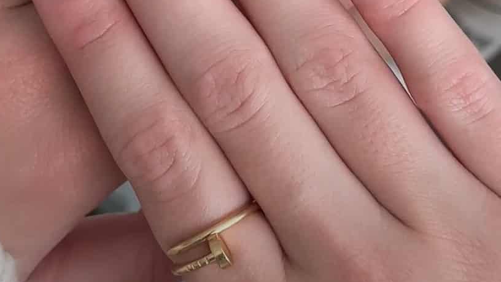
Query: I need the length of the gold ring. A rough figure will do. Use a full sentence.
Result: The estimate for the length of the gold ring is 2 centimeters.
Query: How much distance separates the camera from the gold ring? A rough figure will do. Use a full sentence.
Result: The depth of the gold ring is 21 centimeters.
